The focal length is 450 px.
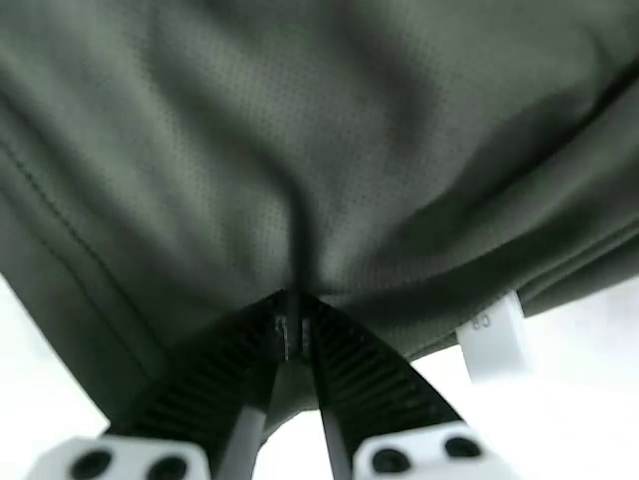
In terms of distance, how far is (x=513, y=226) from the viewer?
0.398ft

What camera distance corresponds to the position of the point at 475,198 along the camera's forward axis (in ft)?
0.401

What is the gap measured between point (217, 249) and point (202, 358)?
0.036 m

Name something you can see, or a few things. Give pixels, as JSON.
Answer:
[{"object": "white tag", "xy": [495, 340]}]

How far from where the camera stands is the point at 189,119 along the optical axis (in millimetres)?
111

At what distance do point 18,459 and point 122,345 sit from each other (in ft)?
0.177

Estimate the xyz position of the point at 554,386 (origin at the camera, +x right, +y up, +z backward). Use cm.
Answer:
(7.1, -4.4, -13.7)

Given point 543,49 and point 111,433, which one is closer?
point 111,433

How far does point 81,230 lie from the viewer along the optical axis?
12.5 centimetres

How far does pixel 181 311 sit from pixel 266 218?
4.1 centimetres

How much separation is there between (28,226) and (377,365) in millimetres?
98

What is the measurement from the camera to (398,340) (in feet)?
0.416

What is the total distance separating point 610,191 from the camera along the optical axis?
118 millimetres

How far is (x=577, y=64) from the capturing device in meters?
0.108

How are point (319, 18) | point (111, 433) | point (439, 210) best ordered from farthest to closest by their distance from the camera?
point (439, 210), point (319, 18), point (111, 433)

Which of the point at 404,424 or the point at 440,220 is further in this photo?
the point at 440,220

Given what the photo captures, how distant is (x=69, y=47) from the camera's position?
10.6 centimetres

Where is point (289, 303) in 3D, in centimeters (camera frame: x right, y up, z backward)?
(-0.8, -1.7, -12.2)
